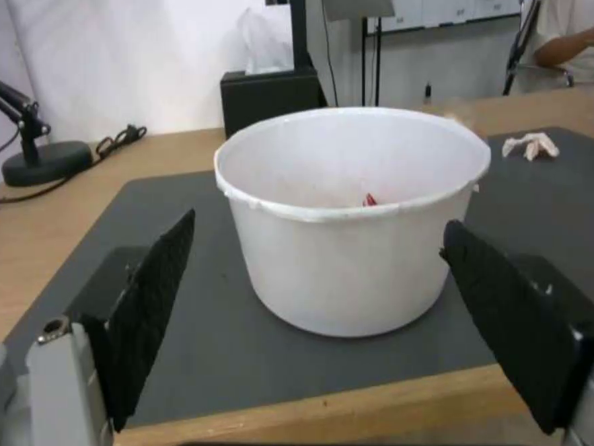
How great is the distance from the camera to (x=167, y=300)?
107mm

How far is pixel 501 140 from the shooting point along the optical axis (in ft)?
1.857

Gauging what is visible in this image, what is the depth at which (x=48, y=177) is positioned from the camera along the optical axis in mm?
574

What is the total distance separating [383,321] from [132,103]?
737 mm

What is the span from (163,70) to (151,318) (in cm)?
76.1

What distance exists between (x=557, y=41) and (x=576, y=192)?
5.683 feet

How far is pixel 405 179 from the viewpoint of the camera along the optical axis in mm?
341

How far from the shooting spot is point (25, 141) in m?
0.590

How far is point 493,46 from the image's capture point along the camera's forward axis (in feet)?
9.662

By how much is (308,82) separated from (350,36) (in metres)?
2.333

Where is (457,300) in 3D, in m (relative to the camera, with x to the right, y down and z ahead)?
(0.136, 0.049, 0.277)

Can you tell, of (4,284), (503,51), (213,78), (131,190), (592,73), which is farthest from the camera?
(503,51)

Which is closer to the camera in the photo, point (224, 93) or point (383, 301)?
point (383, 301)

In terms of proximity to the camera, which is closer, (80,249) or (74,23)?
(80,249)

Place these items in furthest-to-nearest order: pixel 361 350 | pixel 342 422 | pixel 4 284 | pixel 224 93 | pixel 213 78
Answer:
pixel 213 78 > pixel 224 93 > pixel 4 284 > pixel 361 350 > pixel 342 422

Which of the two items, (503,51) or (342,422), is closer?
(342,422)

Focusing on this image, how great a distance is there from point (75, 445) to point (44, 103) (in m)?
0.915

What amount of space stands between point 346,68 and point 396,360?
2.823 meters

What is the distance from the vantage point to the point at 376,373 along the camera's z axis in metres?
0.229

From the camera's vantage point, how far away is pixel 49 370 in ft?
0.216

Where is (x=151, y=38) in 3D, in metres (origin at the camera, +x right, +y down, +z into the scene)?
(-0.328, -0.312, 0.730)

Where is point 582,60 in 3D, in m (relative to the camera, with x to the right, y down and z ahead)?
(1.383, -0.592, 1.599)

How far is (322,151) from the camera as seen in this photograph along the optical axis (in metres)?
0.386
